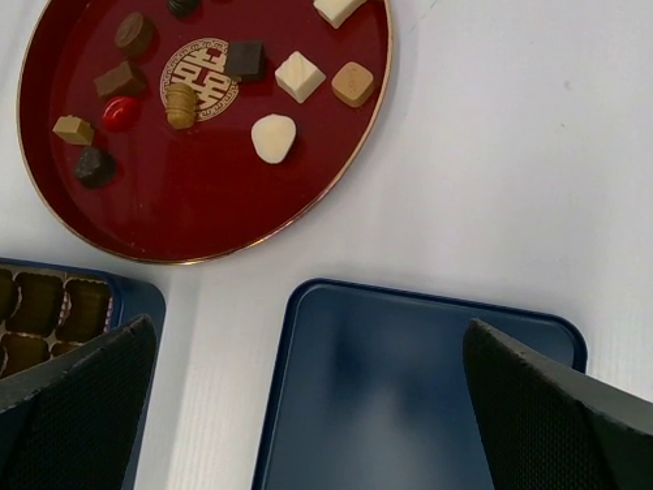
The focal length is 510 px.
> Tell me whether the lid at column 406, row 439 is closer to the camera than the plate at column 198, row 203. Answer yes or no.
yes
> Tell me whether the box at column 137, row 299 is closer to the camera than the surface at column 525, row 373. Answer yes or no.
no
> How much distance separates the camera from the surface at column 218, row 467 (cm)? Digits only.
33.7
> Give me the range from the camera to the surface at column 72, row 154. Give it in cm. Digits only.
41.3
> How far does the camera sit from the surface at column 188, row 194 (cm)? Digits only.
38.2
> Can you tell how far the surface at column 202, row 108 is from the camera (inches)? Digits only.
15.6
